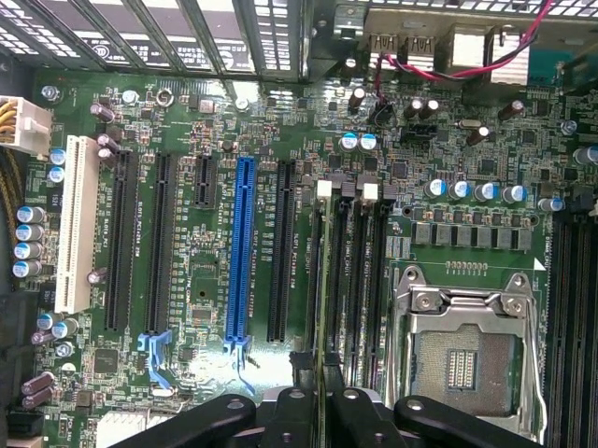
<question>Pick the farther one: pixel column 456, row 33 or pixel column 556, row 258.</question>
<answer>pixel column 556, row 258</answer>
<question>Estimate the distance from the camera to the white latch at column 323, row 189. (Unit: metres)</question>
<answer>0.172</answer>
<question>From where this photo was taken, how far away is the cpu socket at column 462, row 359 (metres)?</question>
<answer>0.185</answer>
